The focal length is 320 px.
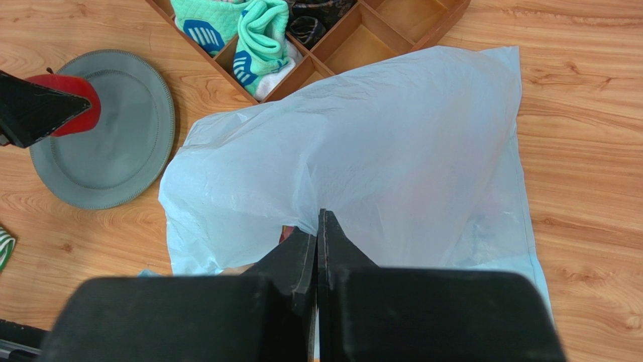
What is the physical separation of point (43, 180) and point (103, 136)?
10.3cm

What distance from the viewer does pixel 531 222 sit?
1.207 feet

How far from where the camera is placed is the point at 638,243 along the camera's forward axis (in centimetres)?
35.1

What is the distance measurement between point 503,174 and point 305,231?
0.330 metres

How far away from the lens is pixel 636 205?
354mm

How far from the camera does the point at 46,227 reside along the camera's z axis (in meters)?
0.460

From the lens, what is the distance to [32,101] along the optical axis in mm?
320

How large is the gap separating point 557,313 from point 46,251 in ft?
2.176

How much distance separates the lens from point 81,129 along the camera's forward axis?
0.415 metres

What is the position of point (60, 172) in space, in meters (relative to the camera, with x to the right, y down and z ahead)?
(-0.359, -0.011, 0.449)

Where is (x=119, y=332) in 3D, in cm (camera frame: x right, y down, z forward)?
(-1.9, 1.5, 3.1)

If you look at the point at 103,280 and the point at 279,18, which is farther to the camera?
the point at 279,18

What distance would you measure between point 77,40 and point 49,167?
194mm

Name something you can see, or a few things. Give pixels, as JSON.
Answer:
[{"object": "light-blue plastic bag", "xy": [377, 151]}]

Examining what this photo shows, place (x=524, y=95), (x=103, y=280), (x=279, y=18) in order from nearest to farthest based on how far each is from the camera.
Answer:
1. (x=103, y=280)
2. (x=279, y=18)
3. (x=524, y=95)

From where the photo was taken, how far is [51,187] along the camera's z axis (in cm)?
44.5

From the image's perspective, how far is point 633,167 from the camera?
1.174 feet

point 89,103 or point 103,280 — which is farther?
point 89,103
